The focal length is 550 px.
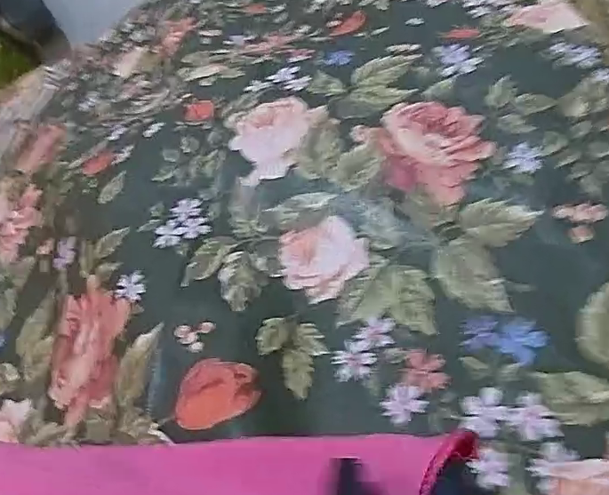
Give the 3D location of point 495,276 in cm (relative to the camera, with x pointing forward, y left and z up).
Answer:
(19.7, -7.1, -1.0)

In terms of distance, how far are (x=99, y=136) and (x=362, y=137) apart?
0.667 ft

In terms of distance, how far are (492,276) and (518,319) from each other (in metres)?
0.020

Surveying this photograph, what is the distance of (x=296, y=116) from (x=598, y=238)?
153 mm

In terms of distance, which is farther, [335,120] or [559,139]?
[335,120]

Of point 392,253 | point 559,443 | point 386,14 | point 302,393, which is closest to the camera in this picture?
point 559,443

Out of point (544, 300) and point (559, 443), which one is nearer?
point (559, 443)

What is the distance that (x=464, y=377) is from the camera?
177mm

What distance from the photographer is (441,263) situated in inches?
8.16

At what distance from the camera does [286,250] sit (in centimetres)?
22.7

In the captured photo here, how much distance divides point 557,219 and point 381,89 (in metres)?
0.116

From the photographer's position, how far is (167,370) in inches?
7.70

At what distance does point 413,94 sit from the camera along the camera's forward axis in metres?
0.263

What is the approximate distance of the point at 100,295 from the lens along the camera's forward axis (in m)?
0.238

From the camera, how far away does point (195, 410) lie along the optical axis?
0.595ft

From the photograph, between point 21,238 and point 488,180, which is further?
point 21,238

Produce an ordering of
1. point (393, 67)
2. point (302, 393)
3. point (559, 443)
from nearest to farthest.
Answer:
1. point (559, 443)
2. point (302, 393)
3. point (393, 67)

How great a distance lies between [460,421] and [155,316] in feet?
0.407

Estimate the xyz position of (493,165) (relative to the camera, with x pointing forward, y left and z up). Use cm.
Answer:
(22.5, -8.0, 3.7)

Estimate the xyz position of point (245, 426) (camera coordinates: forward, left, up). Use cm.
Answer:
(17.2, 2.0, -5.7)

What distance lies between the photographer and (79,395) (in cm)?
22.2

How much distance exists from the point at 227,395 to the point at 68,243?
0.150 metres

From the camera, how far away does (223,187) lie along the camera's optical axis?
252 millimetres
